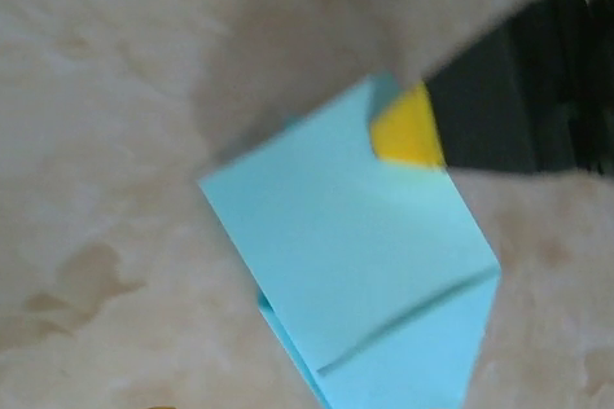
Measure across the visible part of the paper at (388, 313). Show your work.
True size ~ 10.0 cm
Opposite edges: (297, 367), (491, 254)
Size in pixels = sqrt((491 - 297)**2 + (367 - 254)**2) = 225 px
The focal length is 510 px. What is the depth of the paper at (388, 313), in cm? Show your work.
Distance from the camera = focal length * true size / size in pixels = 510 * 10.0 / 225 = 22.7 cm
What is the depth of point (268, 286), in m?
0.23
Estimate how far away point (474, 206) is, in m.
0.31
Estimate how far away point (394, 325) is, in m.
0.22
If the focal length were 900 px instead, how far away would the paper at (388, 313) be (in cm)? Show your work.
Distance from the camera = focal length * true size / size in pixels = 900 * 10.0 / 225 = 40.0 cm
